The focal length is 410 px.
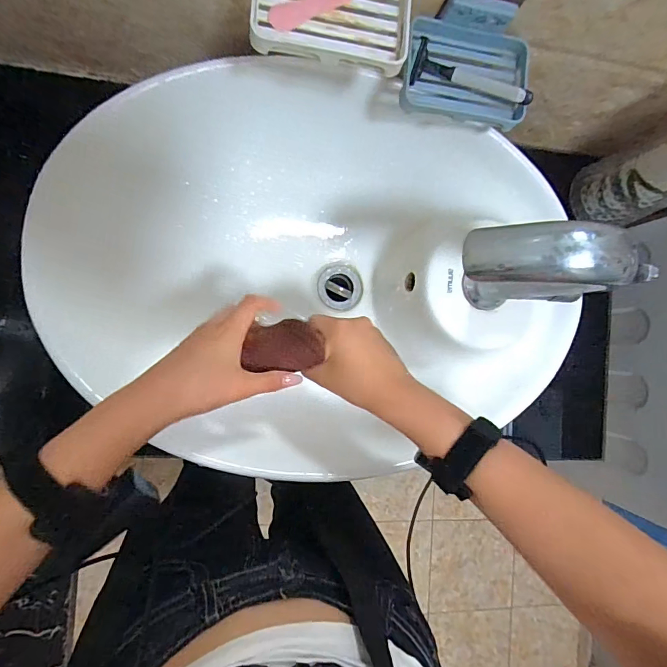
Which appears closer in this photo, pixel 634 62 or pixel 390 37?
pixel 390 37

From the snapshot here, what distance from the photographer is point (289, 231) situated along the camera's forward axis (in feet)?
1.799

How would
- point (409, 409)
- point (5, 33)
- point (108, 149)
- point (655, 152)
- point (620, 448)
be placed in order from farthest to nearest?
point (620, 448), point (655, 152), point (5, 33), point (108, 149), point (409, 409)

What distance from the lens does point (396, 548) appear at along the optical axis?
128.4 centimetres

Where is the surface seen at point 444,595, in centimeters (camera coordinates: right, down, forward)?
(35.1, 83.0, 131.4)

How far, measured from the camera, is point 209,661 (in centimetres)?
28.8

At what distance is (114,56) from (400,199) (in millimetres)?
377

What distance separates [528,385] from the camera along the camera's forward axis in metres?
0.484

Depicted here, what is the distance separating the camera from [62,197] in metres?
0.391

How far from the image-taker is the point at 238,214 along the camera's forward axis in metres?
0.522

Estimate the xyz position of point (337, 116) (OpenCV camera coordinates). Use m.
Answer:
(0.005, -0.248, 0.474)

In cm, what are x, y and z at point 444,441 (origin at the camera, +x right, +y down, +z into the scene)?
(8.1, 7.9, 30.3)

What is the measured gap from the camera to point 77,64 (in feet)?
1.643

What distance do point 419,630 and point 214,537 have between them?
0.700 feet

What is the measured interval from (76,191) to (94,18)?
191mm

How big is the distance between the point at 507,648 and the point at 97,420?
1621mm

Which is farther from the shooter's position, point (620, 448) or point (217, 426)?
point (620, 448)

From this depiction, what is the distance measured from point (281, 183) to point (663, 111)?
501 millimetres

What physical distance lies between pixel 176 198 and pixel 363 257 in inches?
9.52

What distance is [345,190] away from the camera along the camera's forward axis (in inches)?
21.10

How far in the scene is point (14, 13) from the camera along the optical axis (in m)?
0.428

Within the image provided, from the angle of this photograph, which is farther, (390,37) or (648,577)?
(390,37)

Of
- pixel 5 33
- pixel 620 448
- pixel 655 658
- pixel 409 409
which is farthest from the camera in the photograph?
pixel 620 448
